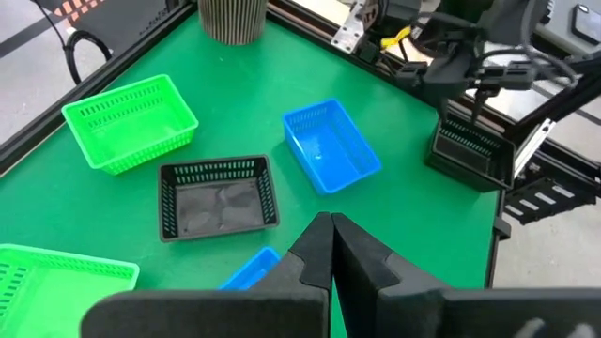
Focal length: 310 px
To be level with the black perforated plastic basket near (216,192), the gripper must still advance 33.4 cm.
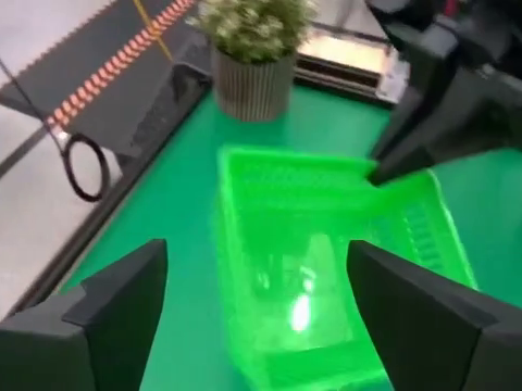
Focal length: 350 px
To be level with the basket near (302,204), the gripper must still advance 10.5 cm.
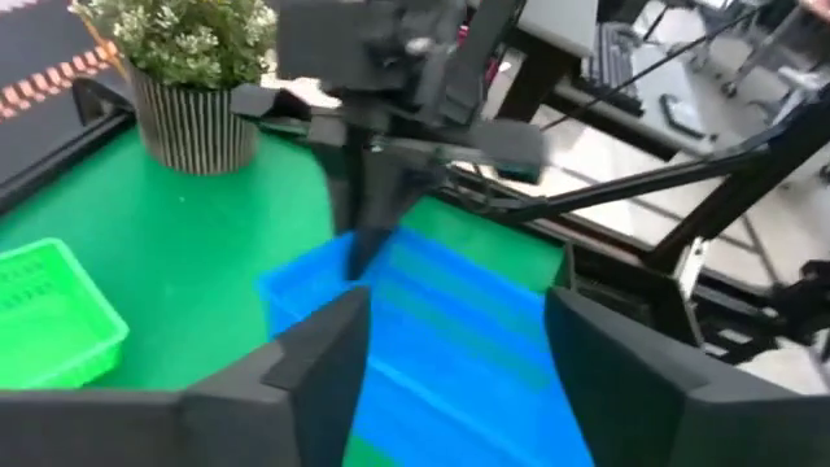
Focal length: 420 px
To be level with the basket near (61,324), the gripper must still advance 19.8 cm.
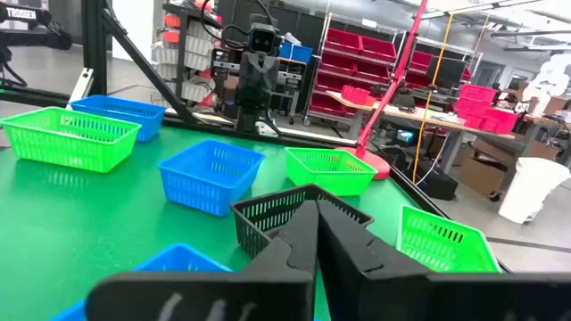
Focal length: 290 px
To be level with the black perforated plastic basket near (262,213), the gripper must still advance 23.3 cm.
